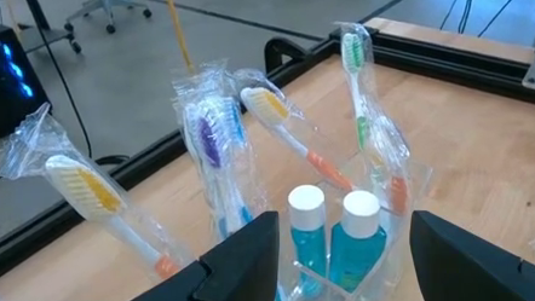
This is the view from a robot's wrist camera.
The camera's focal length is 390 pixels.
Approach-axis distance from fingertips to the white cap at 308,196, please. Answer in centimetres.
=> ~12.2 cm
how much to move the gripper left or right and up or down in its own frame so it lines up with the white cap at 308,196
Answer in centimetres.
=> Left by 1.0 cm, down by 5.0 cm
